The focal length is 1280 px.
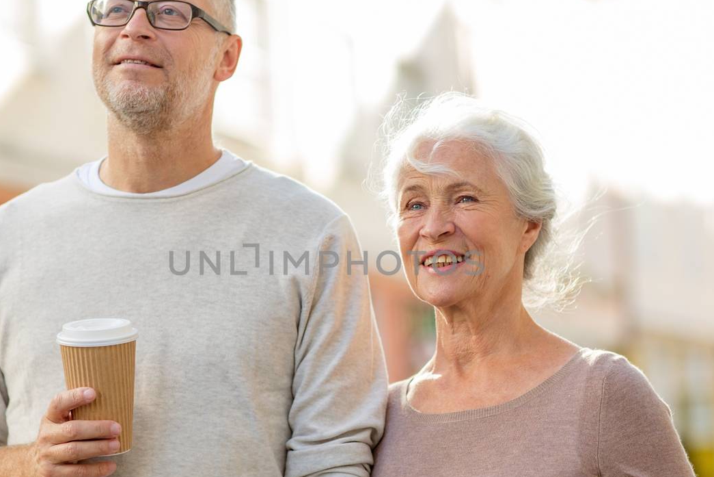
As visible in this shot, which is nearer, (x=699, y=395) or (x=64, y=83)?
(x=64, y=83)

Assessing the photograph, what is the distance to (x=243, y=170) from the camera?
9.76 ft

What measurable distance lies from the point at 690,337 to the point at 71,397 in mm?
27343

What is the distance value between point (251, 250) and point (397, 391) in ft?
1.53

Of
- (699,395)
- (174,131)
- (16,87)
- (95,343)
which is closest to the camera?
(95,343)

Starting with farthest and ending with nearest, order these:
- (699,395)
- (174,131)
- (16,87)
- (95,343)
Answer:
(699,395) > (16,87) > (174,131) > (95,343)

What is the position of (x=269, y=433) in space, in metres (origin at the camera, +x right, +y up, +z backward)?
(-0.19, -0.41, -2.72)

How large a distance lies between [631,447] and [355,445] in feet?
2.00

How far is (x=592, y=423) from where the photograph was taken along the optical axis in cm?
242

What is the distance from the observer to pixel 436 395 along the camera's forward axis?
277 centimetres

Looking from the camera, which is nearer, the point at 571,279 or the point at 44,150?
the point at 571,279

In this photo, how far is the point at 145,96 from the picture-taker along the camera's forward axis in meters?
2.77

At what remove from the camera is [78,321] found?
240 centimetres

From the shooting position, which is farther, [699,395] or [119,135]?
[699,395]

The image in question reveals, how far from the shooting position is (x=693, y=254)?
30007mm

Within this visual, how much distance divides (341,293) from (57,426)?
72cm

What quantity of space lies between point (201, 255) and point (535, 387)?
2.55ft

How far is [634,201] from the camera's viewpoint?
2556 centimetres

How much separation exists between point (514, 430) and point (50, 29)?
8978 mm

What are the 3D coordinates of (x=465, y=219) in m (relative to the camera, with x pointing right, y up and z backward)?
(0.22, 0.04, -2.64)

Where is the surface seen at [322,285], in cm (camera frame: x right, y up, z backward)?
(-8, -10, -282)

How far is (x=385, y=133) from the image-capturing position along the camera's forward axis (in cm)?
313

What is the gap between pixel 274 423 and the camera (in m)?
2.73
